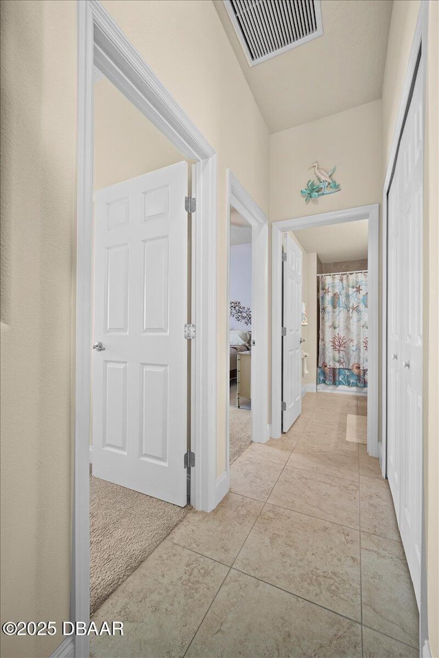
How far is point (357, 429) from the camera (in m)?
3.125
